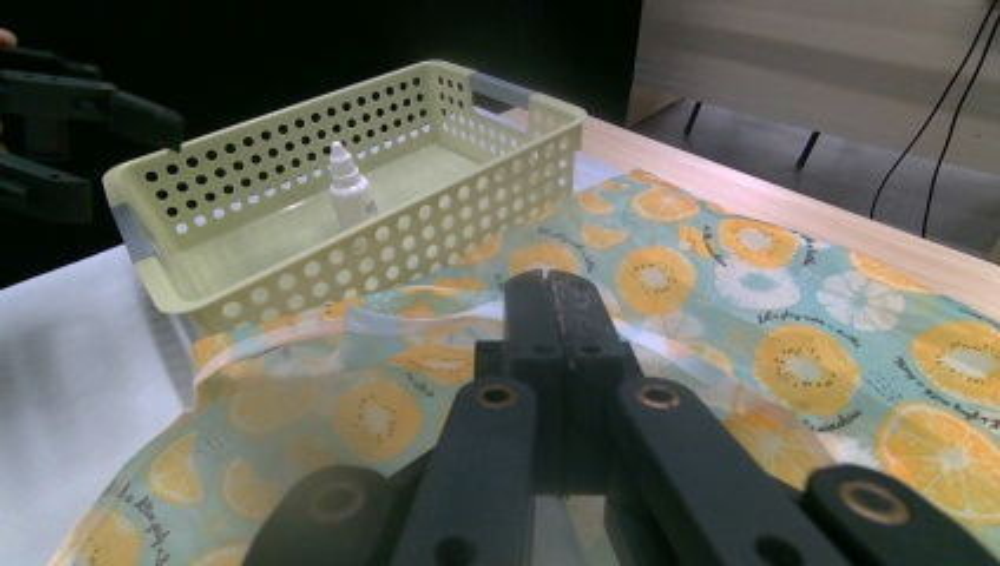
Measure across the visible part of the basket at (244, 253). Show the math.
True span ≈ 29.2 cm
Edges: (135, 265), (584, 115)
Span in pixels = √((584 - 135)² + (265 - 115)²) = 473 px
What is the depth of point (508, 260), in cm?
34.9
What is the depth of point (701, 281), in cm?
31.0
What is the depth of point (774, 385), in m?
0.267
